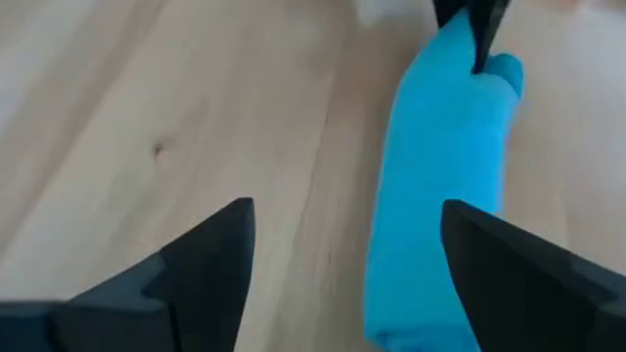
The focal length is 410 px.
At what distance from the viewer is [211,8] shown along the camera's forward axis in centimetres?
20.9

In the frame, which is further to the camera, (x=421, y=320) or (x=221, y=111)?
(x=221, y=111)

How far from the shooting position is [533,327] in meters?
0.065

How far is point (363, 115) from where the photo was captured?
212 mm

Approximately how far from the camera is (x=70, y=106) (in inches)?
6.35

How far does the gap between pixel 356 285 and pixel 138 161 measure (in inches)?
3.97

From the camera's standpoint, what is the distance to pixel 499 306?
74 millimetres

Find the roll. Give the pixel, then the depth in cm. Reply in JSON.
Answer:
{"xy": [440, 226], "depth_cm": 9.4}

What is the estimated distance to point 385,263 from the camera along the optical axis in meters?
0.164

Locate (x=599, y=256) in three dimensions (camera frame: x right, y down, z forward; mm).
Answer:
(152, 43, 222)

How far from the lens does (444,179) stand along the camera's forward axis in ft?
0.584

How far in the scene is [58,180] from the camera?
5.82 inches

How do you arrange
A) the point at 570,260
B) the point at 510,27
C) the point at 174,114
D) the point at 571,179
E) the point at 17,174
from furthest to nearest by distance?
the point at 510,27 → the point at 571,179 → the point at 174,114 → the point at 17,174 → the point at 570,260

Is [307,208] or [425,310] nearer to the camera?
[425,310]

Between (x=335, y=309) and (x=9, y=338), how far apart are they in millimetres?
138

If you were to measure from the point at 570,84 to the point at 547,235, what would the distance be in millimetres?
134

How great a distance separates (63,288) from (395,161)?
13.9 centimetres

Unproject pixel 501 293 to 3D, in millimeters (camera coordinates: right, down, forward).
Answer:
(33, 21, 73)
